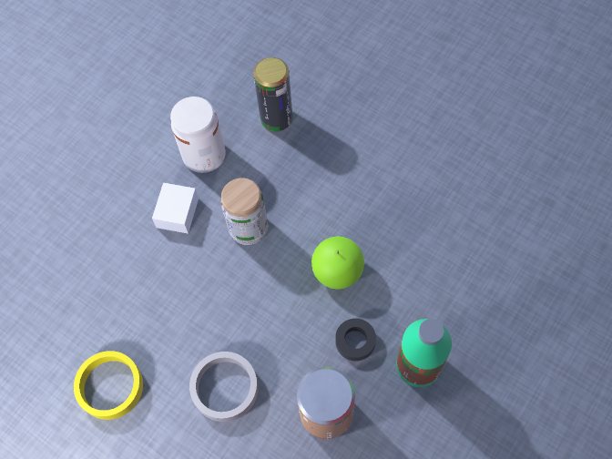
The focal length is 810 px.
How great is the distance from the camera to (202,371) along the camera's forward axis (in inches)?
44.83

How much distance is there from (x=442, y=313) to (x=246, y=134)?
42.6 centimetres

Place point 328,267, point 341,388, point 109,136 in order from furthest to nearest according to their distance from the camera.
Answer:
point 109,136
point 328,267
point 341,388

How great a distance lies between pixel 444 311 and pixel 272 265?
10.37 inches

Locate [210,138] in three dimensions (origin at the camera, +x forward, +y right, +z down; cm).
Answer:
(120.2, -14.1, -13.5)

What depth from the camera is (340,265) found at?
1140 mm

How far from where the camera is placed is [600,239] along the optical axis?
121.7 cm

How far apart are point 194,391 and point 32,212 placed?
39.9cm

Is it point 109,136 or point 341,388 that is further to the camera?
point 109,136

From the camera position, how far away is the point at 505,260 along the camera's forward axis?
1.207 m

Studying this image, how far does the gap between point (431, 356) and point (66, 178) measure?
2.126ft

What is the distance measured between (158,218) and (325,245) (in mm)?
260

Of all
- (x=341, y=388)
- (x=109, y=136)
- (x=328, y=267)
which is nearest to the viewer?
(x=341, y=388)

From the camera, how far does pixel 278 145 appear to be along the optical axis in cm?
130.1

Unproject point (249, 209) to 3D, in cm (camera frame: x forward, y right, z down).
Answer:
(112.9, -7.9, -2.9)

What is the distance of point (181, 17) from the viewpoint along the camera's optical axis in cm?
141.2

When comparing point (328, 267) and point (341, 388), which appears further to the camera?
point (328, 267)

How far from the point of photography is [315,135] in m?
1.306

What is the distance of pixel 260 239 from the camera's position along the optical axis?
4.022 feet

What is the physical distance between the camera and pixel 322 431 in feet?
3.452

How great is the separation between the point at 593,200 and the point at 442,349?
40.2 cm

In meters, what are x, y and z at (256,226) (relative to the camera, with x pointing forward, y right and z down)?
(1.176, -0.072, -0.005)

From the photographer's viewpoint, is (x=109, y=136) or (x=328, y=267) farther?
(x=109, y=136)
